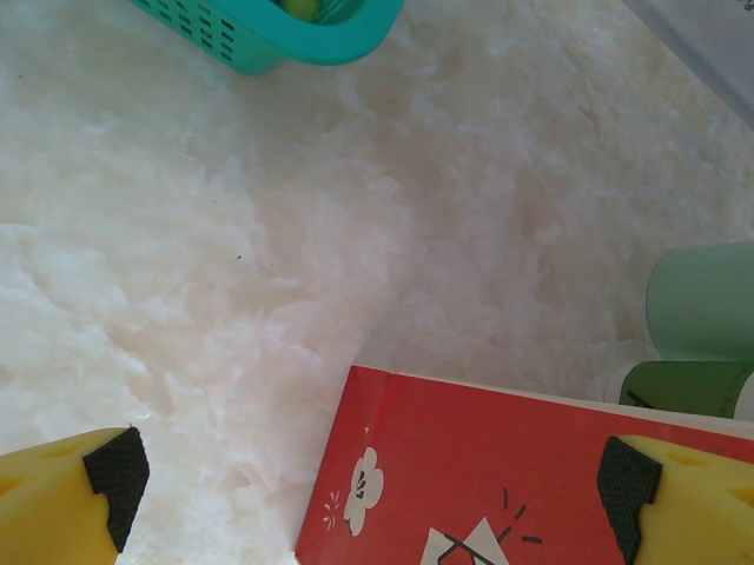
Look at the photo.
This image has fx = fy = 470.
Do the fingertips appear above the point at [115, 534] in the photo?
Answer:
Yes.
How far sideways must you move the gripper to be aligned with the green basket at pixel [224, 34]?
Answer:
Best guess: 6.8 centimeters to the left.
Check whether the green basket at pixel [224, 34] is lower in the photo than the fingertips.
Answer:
No.
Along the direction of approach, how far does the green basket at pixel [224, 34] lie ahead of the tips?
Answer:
Approximately 16.9 centimeters.
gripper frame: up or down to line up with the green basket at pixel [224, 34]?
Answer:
Go up.
